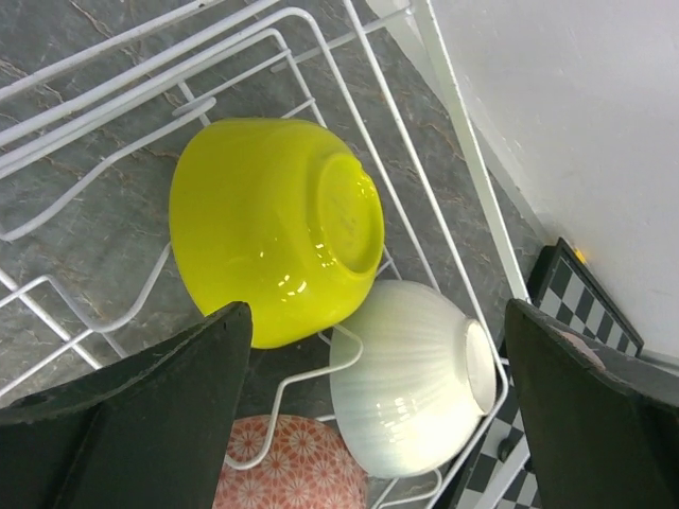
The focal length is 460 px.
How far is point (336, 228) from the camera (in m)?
0.197
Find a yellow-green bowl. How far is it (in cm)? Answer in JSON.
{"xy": [265, 223], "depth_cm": 17.7}
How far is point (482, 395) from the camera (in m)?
0.256
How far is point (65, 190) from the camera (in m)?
0.216
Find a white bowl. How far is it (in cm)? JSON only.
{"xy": [402, 387], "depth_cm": 23.0}
